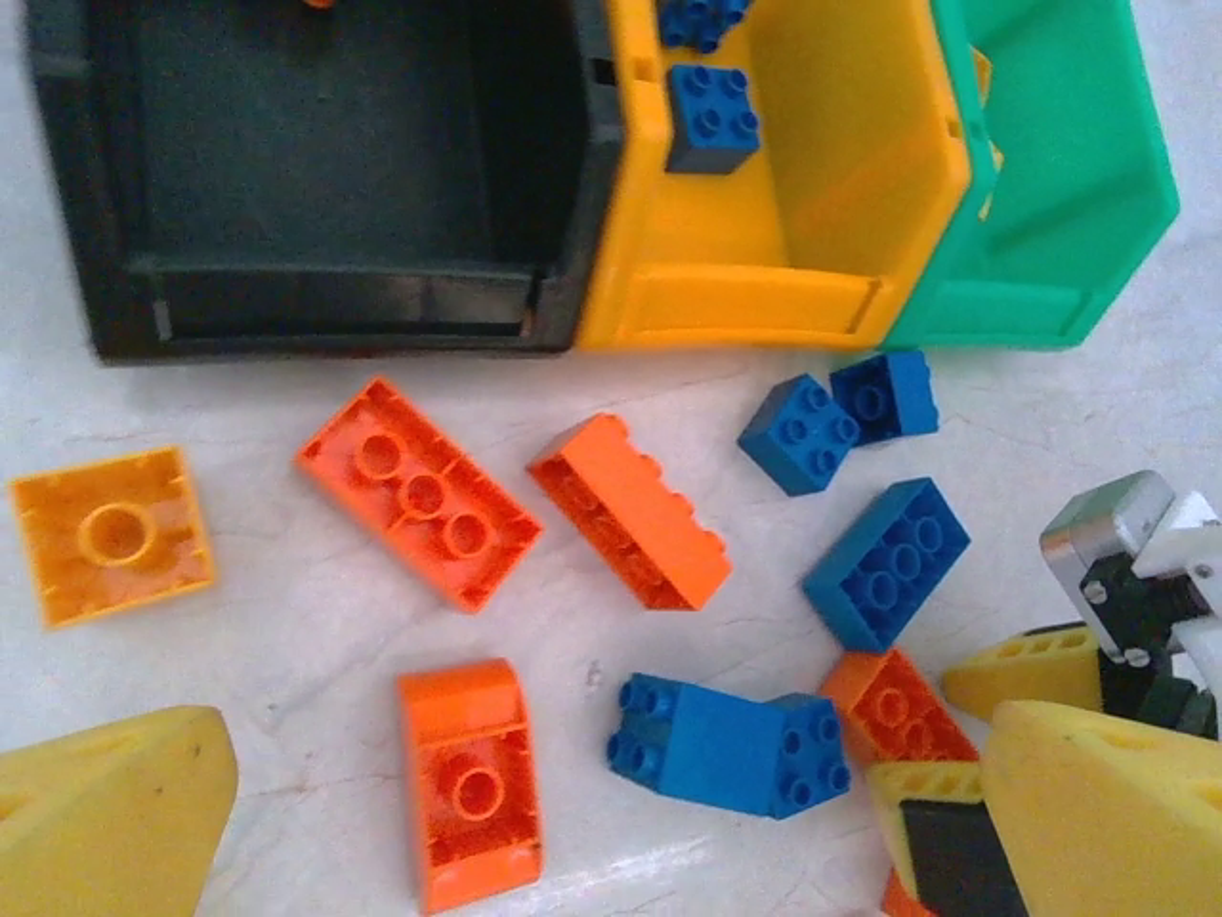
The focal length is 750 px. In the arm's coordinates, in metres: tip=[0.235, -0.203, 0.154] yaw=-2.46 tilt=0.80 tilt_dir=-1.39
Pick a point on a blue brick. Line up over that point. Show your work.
Blue brick: at (867, 587)
Spot straight below the gripper: (392, 685)
Error right in the picture ≈ 0.158 m
Error up in the picture ≈ 0.029 m
Picture right, in the arm's axes = (cos(yaw), sin(yaw)) = (cos(-2.46), sin(-2.46)) = (-0.777, -0.630)
Picture up, in the arm's axes = (-sin(yaw), cos(yaw)) = (0.630, -0.777)
Move = error right * picture right + error up * picture up = 0.158 * (-0.777, -0.630) + 0.029 * (0.630, -0.777) = (-0.104, -0.122) m
New position = tip + move = (0.235, -0.203) + (-0.104, -0.122) = (0.131, -0.325) m
Distance to move = sqrt((-0.104)^2 + (-0.122)^2) = 0.160 m
Already lined up (within 0.02 m)? 0.160 >= 0.02, so no
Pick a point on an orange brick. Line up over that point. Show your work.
Orange brick: at (604, 486)
Spot straight below the gripper: (392, 685)
Error right in the picture ≈ 0.051 m
Error up in the picture ≈ 0.055 m
Picture right, in the arm's axes = (cos(yaw), sin(yaw)) = (cos(-2.46), sin(-2.46)) = (-0.777, -0.630)
Picture up, in the arm's axes = (-sin(yaw), cos(yaw)) = (0.630, -0.777)
Move = error right * picture right + error up * picture up = 0.051 * (-0.777, -0.630) + 0.055 * (0.630, -0.777) = (-0.005, -0.075) m
New position = tip + move = (0.235, -0.203) + (-0.005, -0.075) = (0.230, -0.278) m
Distance to move = sqrt((-0.005)^2 + (-0.075)^2) = 0.075 m
Already lined up (within 0.02 m)? 0.075 >= 0.02, so no
